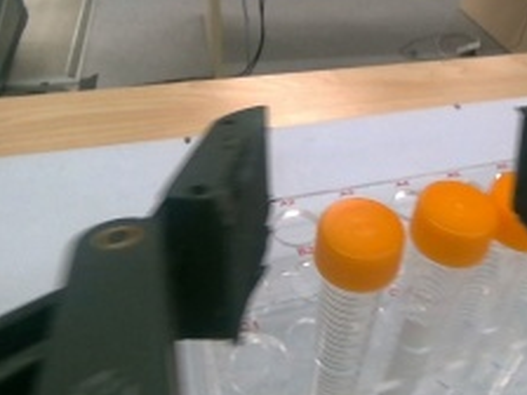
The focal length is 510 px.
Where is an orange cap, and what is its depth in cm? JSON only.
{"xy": [361, 226], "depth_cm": 11.8}
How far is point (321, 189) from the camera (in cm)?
30.3
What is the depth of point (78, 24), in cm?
188.8
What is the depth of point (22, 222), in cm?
26.3
